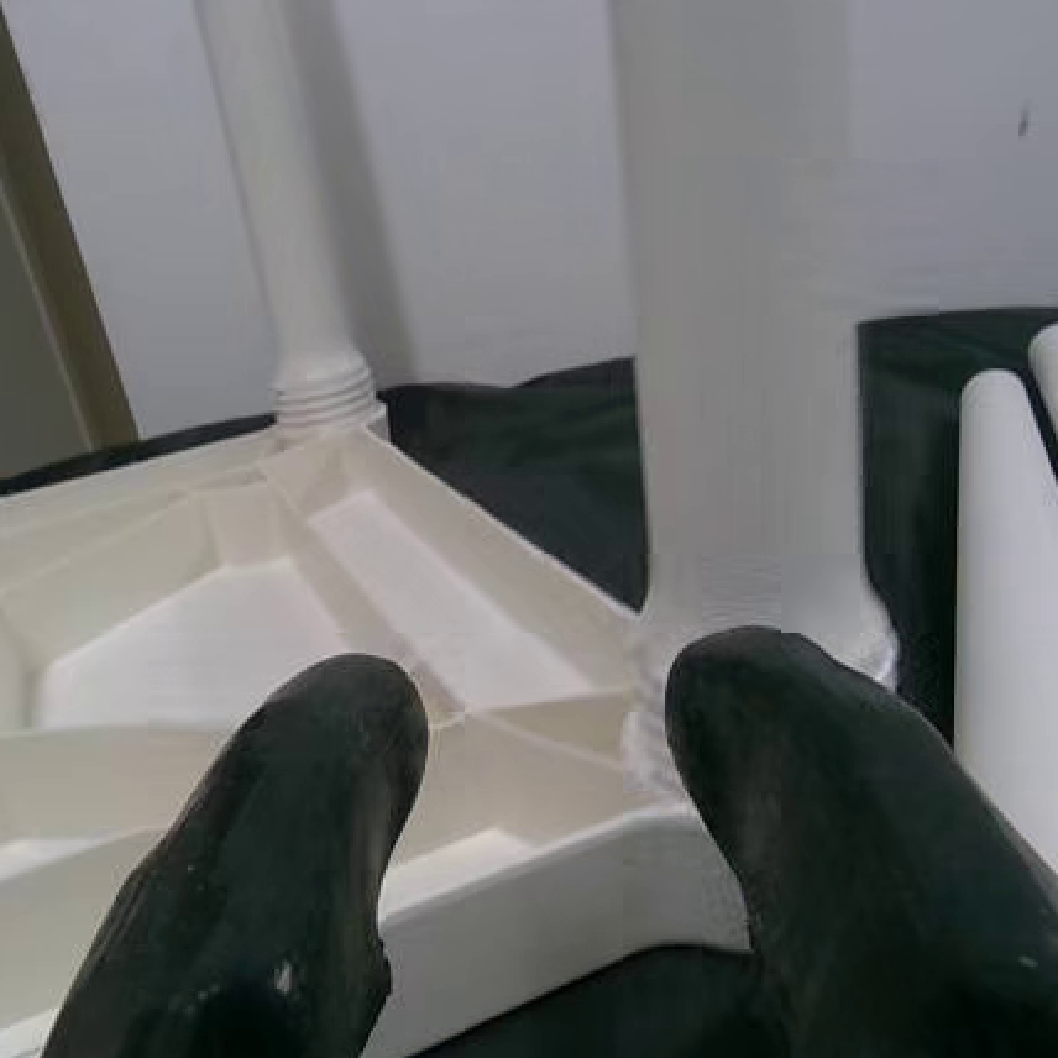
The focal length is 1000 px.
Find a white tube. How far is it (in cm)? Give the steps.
Pixel: (325, 384)
Edge pixels: (245, 219), (323, 203)
Apparent size = sqrt((323 - 245)^2 + (219 - 203)^2) = 80 px
Physical size: about 3.9 cm
Distance from the camera = focal length * physical size / apparent size = 1000 * 3.9 / 80 = 48.8 cm
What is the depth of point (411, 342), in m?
0.518
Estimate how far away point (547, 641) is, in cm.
24.3
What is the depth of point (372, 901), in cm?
7.7
